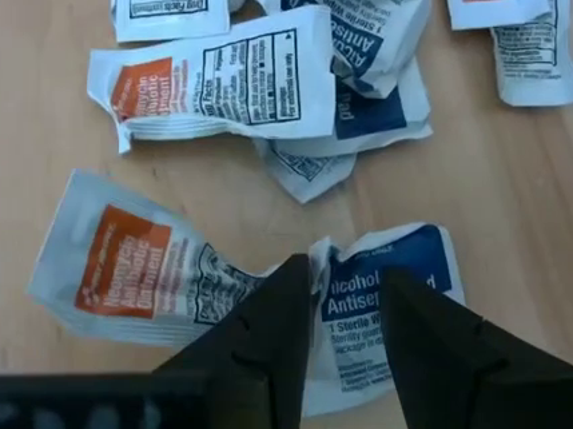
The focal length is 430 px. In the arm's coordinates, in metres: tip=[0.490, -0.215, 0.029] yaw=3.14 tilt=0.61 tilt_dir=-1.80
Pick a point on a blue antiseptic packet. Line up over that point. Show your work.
Blue antiseptic packet: at (357, 313)
Spot straight below the gripper: (344, 282)
Gap right in the picture: about 0.002 m
Gap up in the picture: about -0.008 m
Picture right, in the arm's axes = (cos(yaw), sin(yaw)) = (cos(3.14), sin(3.14)) = (-1.000, 0.002)
Picture up, in the arm's axes = (-sin(yaw), cos(yaw)) = (-0.002, -1.000)
Move = gap right * picture right + gap up * picture up = 0.002 * (-1.000, 0.002) + (-0.008) * (-0.002, -1.000) = (-0.002, 0.008) m
New position = tip + move = (0.490, -0.215) + (-0.002, 0.008) = (0.488, -0.207) m
Length of the move = sqrt((-0.002)^2 + 0.008^2) = 0.008 m
Lined up already (within 0.02 m)? 0.008 < 0.02, so yes
